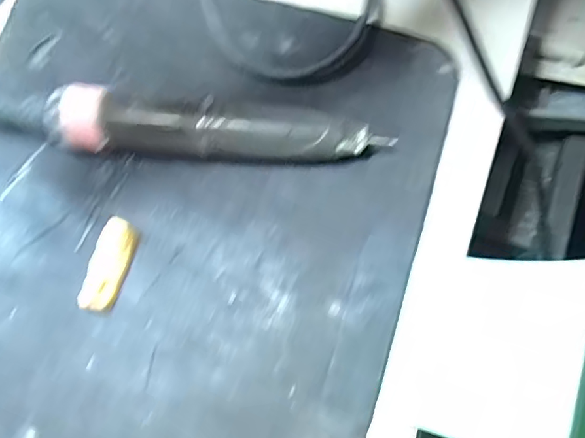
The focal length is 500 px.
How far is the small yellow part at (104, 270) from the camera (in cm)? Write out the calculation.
Edges: (125, 219), (88, 310)
Physical size ≈ 4.7 cm
Apparent size = √((125 − 88)² + (310 − 219)²) = 98 px
Distance = focal length × physical size / apparent size = 500 × 4.7 / 98 = 24.0 cm
